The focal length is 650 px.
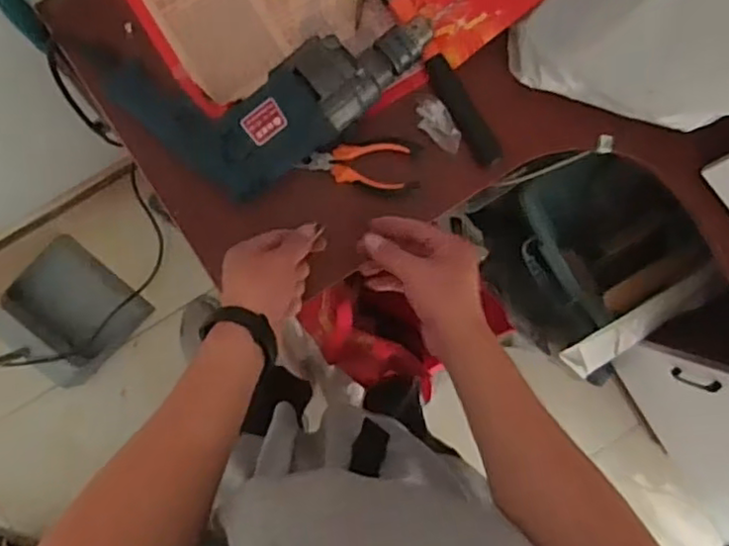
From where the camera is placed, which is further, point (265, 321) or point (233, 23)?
point (233, 23)

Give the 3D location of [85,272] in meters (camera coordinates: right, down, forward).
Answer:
(-0.609, -0.003, 1.454)

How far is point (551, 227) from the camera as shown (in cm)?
120.4

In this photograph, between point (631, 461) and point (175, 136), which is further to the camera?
point (631, 461)

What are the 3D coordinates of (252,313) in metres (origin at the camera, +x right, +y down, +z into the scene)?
(-0.092, 0.032, 0.544)

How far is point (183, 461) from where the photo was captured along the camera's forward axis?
0.463 m

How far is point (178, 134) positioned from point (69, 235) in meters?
0.900

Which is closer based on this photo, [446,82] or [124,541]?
[124,541]

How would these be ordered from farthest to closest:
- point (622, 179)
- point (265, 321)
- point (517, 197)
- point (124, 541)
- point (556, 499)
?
1. point (517, 197)
2. point (622, 179)
3. point (265, 321)
4. point (556, 499)
5. point (124, 541)

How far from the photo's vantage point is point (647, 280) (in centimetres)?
113.2

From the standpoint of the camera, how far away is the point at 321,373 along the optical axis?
1275 mm

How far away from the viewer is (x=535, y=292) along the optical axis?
1.288 m

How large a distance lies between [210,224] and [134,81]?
160 millimetres

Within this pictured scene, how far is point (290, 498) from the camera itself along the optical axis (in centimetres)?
45.3

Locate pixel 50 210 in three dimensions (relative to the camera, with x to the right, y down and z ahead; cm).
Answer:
(-64.3, -13.1, 135.9)

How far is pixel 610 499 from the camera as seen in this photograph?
19.04 inches

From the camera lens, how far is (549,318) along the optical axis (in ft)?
4.187

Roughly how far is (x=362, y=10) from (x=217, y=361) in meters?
0.401

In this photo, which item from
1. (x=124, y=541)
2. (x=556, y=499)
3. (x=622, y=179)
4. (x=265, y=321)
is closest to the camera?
(x=124, y=541)

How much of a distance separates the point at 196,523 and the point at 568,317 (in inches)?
36.74

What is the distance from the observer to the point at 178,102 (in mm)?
637

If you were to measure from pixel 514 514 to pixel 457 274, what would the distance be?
198mm

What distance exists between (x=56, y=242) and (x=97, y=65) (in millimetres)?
866
